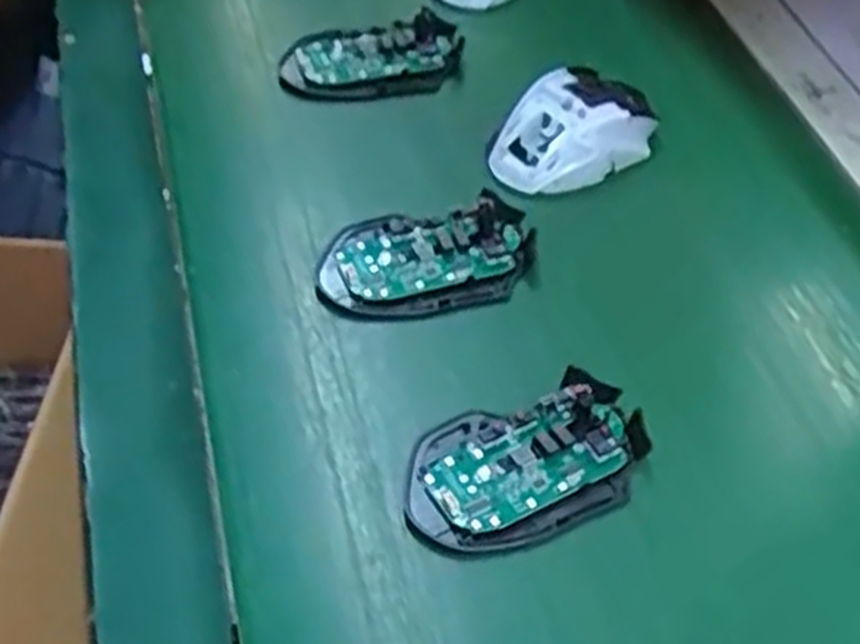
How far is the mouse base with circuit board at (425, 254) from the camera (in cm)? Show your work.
Opposite edges: (315, 290), (535, 232)
Actual size ~ 11.7 cm
Size in the image = sqrt((535 - 315)**2 + (290 - 232)**2) = 228 px
Focal length ~ 1000 px
Depth = focal length * actual size / size in the image = 1000 * 11.7 / 228 = 51.3 cm
